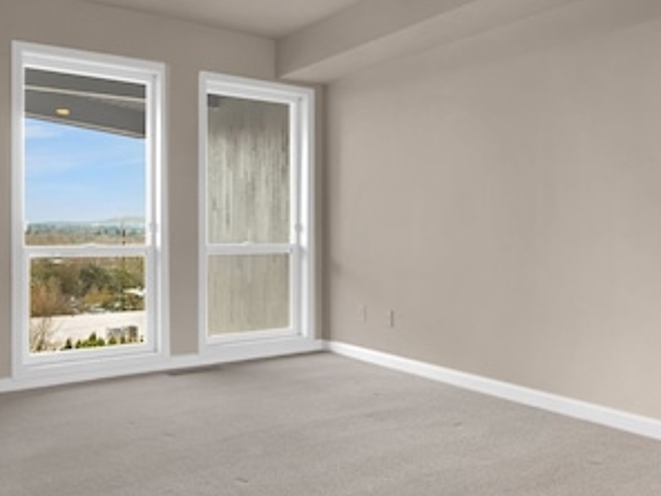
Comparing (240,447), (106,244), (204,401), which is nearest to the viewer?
(240,447)

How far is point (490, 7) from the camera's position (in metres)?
3.90

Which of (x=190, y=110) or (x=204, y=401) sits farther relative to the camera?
(x=190, y=110)

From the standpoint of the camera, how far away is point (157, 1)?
474 centimetres

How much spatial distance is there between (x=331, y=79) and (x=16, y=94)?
2436mm

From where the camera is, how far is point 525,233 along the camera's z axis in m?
4.14

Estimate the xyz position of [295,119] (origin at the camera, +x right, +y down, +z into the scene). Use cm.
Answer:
(-30, -110, 593)

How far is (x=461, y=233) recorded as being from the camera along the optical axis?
4.59 metres

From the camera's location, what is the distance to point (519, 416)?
150 inches

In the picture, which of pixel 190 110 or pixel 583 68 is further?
pixel 190 110

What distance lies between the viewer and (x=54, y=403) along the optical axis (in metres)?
4.09

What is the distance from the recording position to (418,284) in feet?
16.2

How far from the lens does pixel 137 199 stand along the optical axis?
5084 millimetres

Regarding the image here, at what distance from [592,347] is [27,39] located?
3948 mm

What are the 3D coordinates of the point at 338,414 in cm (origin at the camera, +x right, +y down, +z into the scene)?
(4, 94, 385)

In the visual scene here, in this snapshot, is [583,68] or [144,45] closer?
[583,68]

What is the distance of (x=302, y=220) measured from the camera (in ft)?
19.3

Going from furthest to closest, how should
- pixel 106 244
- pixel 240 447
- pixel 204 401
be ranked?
pixel 106 244 > pixel 204 401 > pixel 240 447

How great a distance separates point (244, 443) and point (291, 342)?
2460 millimetres

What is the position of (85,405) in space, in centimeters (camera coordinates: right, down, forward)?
(-144, 93, 404)

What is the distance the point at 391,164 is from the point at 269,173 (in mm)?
1169

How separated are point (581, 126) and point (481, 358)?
5.16ft

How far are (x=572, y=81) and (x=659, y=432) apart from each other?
6.35ft
